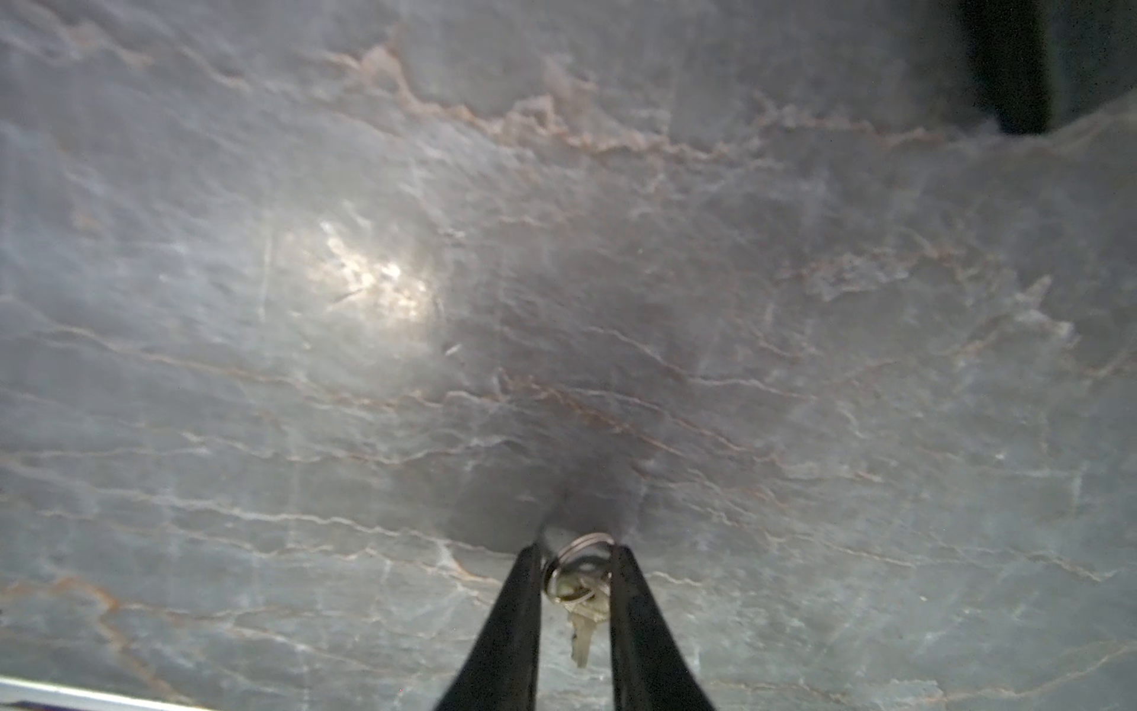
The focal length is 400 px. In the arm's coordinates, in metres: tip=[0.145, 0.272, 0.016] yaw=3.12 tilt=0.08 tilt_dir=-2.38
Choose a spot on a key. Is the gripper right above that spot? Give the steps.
Key: pixel (581, 620)
Where the gripper would land: (568, 545)
Error right in the picture ≈ 0.004 m
Error up in the picture ≈ -0.028 m
Picture right, in the arm's axes = (cos(yaw), sin(yaw)) = (cos(3.12), sin(3.12)) = (-1.000, 0.022)
Picture up, in the arm's axes = (-sin(yaw), cos(yaw)) = (-0.022, -1.000)
Move = error right * picture right + error up * picture up = 0.004 * (-1.000, 0.022) + (-0.028) * (-0.022, -1.000) = (-0.003, 0.028) m
Goal = tip + move = (0.145, 0.272) + (-0.003, 0.028) = (0.142, 0.300) m
Length of the move = sqrt((-0.003)^2 + 0.028^2) = 0.028 m
Lined up (within 0.02 m)? 0.028 >= 0.02, so no
